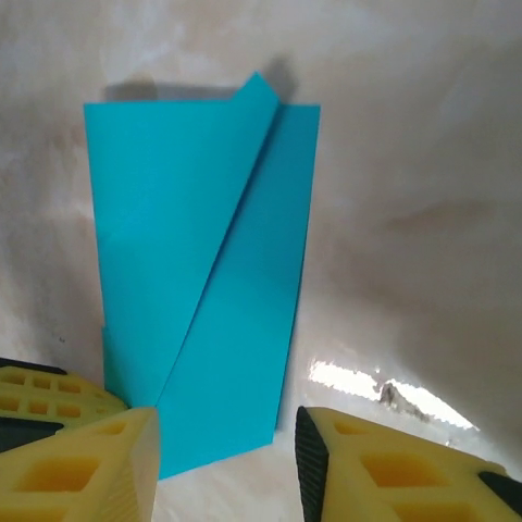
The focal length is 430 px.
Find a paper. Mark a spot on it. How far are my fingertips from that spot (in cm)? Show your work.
Where the fingertips would meet: at (231, 427), depth ~ 9.3 cm
Paper: at (200, 184), depth ~ 13.3 cm
Ahead = object depth - fingertip depth = 13.3 - 9.3 = 4.0 cm
Right of the fingertips ~ -0.9 cm
Down from the fingertips ~ -6.0 cm
Straight-line distance = sqrt(ahead**2 + right**2 + down**2) = sqrt(4.0**2 + (-0.9)**2 + (-6.0)**2) = 7.3 cm
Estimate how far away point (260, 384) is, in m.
0.14
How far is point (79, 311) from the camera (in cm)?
21.0
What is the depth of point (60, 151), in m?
0.19
